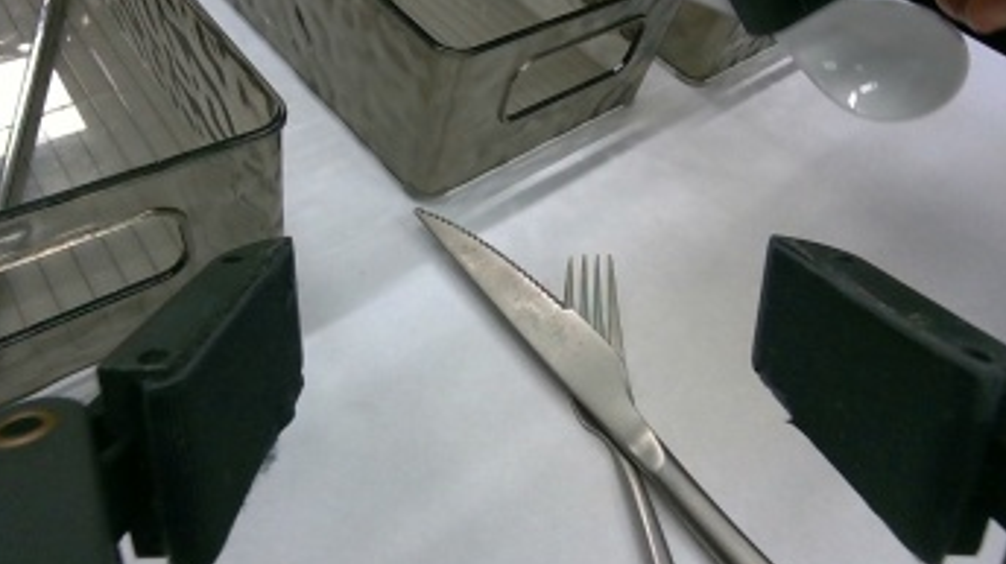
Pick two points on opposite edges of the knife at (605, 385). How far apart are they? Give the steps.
Physical span ~ 1.7 cm
Opposite edges: (583, 405), (621, 372)
Apparent span = sqrt((621 - 583)**2 + (405 - 372)**2) = 50 px
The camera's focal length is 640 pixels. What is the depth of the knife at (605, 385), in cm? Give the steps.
Distance from the camera = focal length * physical span / apparent span = 640 * 1.7 / 50 = 21.8 cm
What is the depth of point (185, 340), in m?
0.070
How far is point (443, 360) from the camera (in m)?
0.222
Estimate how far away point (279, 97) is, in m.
0.178
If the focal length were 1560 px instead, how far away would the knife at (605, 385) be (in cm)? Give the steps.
Distance from the camera = focal length * physical span / apparent span = 1560 * 1.7 / 50 = 53.0 cm
